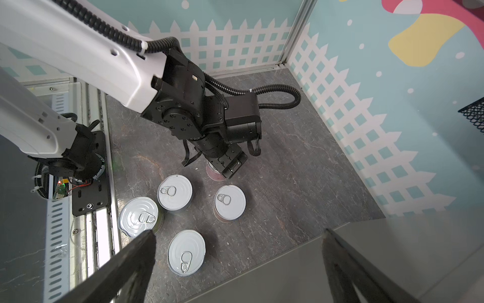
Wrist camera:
- Is the breadth of the lid located at column 187, row 244 smaller than 10 cm? True or false?
- true
